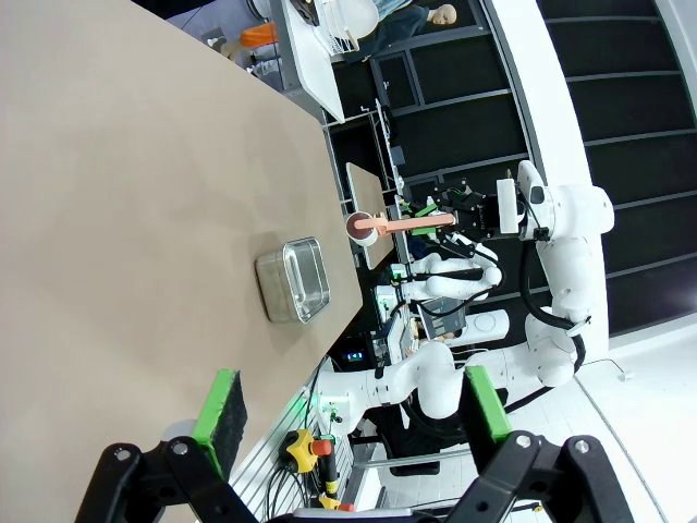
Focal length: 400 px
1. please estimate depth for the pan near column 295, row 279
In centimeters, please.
~59 cm
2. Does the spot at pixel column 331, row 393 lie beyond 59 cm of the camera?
yep
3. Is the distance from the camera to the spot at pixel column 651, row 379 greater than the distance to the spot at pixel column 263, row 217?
yep
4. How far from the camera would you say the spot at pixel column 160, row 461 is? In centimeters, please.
~10 cm
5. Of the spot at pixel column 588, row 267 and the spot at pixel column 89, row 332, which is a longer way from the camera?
the spot at pixel column 588, row 267
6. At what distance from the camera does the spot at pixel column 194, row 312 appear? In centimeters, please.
~42 cm
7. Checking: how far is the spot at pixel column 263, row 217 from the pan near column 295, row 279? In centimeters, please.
~13 cm
